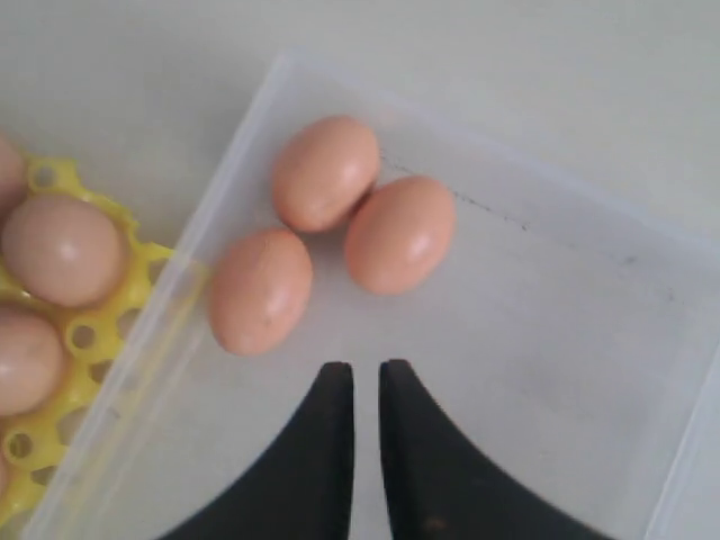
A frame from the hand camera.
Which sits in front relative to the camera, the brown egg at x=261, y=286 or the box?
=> brown egg
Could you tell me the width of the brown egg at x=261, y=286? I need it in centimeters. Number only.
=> 4.3
